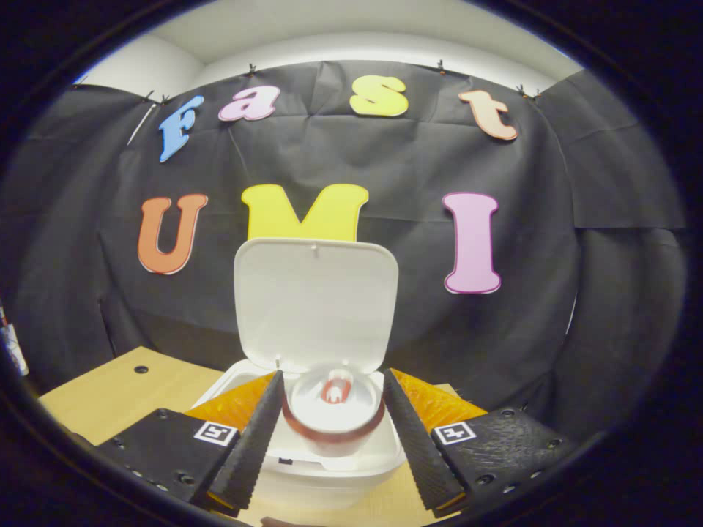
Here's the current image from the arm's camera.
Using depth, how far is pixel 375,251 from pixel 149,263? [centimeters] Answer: About 79.2 cm.
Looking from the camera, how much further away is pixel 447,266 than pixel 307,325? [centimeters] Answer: About 29.5 cm.
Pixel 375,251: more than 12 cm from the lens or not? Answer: Yes.
